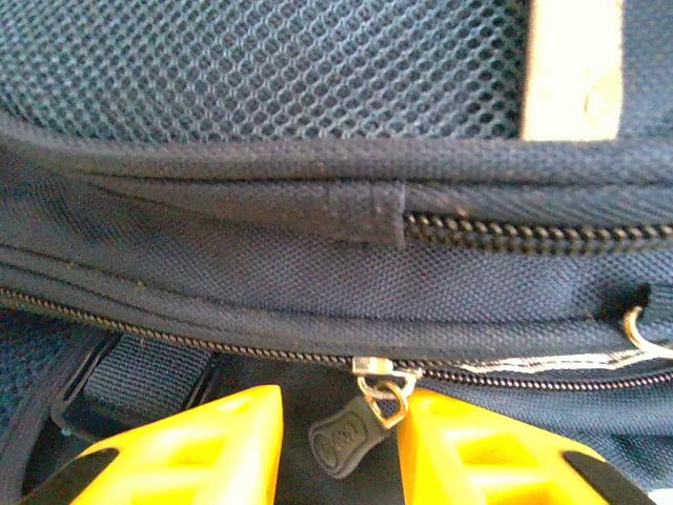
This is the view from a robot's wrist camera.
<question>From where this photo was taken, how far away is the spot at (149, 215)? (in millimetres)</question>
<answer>88 millimetres</answer>
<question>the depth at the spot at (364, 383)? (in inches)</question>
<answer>3.4 inches</answer>
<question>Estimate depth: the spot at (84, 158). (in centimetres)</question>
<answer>7.6 centimetres</answer>
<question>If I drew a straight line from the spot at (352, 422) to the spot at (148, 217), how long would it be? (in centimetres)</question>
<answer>6.4 centimetres</answer>
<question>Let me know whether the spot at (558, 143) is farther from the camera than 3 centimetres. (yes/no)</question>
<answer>yes</answer>
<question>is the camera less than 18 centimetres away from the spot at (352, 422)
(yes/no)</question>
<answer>yes</answer>
